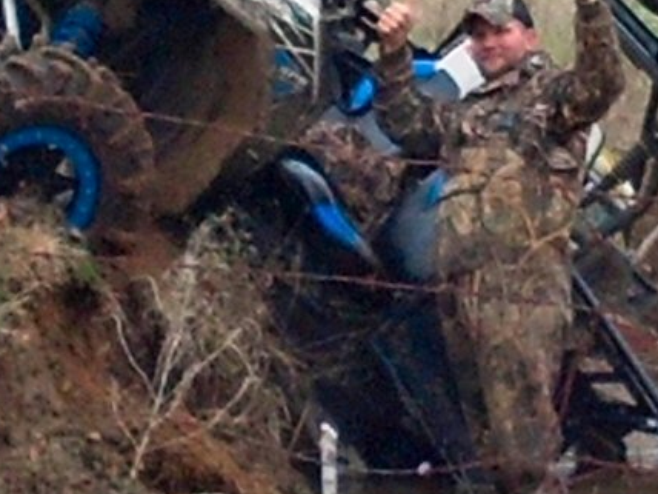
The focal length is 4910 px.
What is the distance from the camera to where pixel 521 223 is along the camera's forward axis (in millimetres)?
16644

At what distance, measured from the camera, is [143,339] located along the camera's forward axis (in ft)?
56.0

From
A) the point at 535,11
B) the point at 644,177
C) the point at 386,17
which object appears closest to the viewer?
the point at 386,17

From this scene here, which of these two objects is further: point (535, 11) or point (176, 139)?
point (535, 11)

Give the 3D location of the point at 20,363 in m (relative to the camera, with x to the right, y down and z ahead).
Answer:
(-1.02, 0.39, 16.29)

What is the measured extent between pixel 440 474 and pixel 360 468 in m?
0.71

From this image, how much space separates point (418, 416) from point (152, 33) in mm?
1667

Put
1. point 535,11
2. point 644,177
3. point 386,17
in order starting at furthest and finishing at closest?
1. point 535,11
2. point 644,177
3. point 386,17

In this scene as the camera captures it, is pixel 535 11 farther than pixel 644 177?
Yes

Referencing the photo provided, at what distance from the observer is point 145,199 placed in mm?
16958

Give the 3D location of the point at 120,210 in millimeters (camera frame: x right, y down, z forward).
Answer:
(-718, -127, 16934)

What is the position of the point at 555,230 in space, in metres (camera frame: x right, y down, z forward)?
(0.77, -0.06, 16.71)

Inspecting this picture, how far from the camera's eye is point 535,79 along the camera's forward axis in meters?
16.7

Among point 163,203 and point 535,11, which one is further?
point 535,11

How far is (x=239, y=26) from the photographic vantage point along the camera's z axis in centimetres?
1675

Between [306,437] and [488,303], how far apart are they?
3.98ft

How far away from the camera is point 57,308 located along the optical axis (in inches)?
658

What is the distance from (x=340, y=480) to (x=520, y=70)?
1924 millimetres

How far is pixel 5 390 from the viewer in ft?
52.9

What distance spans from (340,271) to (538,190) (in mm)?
998

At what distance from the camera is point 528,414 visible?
665 inches

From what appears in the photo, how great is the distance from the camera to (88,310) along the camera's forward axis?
664 inches

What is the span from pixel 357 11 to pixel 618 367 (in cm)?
165
